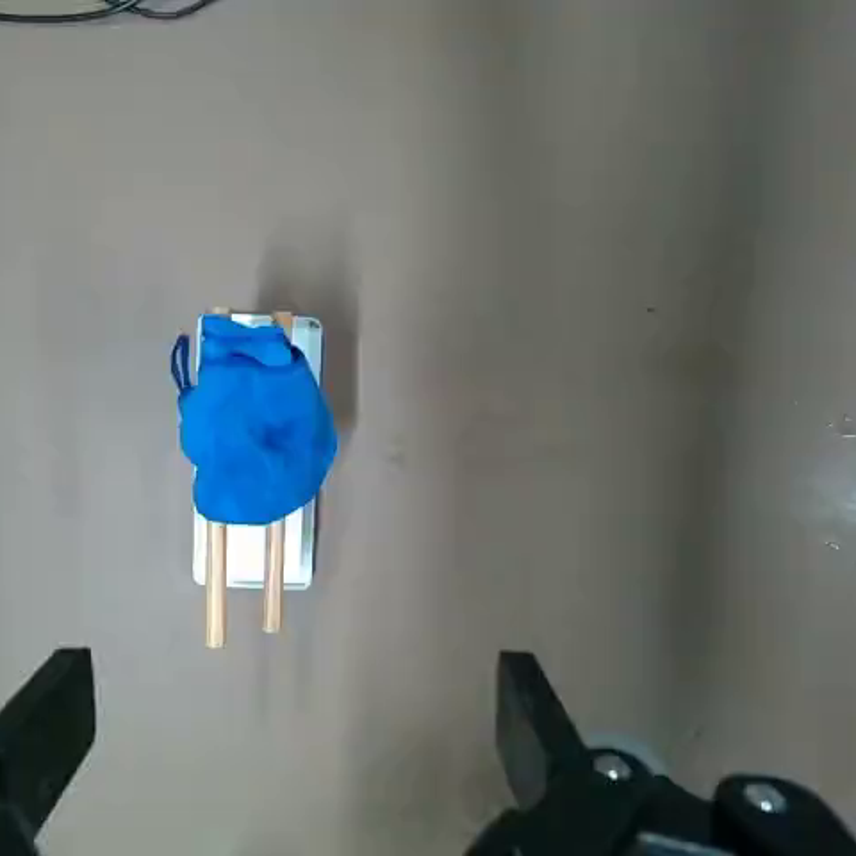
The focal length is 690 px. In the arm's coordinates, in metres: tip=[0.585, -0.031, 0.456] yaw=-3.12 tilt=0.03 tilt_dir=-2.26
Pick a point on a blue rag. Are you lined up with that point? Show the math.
Blue rag: pixel (255, 432)
Going straight down, the gripper lands at: (323, 461)
Offset right in the image ≈ -0.044 m
Offset up in the image ≈ 0.023 m
Image right, in the arm's axes = (cos(yaw), sin(yaw)) = (cos(-3.12), sin(-3.12)) = (-1.000, -0.022)
Image up, in the arm's axes = (-sin(yaw), cos(yaw)) = (0.022, -1.000)
Move = offset right × image right + offset up × image up = -0.044 × (-1.000, -0.022) + 0.023 × (0.022, -1.000) = (0.045, -0.022) m
New position = tip + move = (0.585, -0.031) + (0.045, -0.022) = (0.630, -0.053) m
Length of the move = √(0.045² + (-0.022)²) = 0.050 m
Lined up (within 0.02 m)? 0.050 ≥ 0.02, so no
